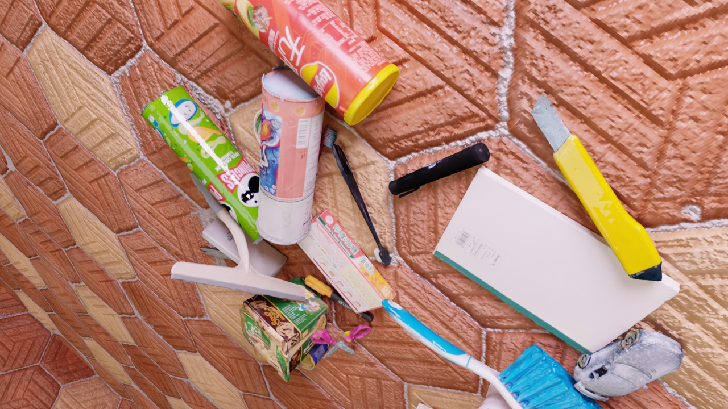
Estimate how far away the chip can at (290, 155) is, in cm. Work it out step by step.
Edges: (290, 69), (277, 244)
True size across the line of sight: about 20.5 cm
Size in the image = sqrt((290 - 277)^2 + (244 - 69)^2) = 175 px
Focal length: about 520 px
Distance from the camera = focal length * true size / size in the image = 520 * 20.5 / 175 = 60.9 cm
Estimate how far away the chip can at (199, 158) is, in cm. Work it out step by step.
Edges: (143, 107), (261, 239)
True size across the line of sight: about 24.6 cm
Size in the image = sqrt((261 - 143)^2 + (239 - 107)^2) = 177 px
Distance from the camera = focal length * true size / size in the image = 520 * 24.6 / 177 = 72.3 cm
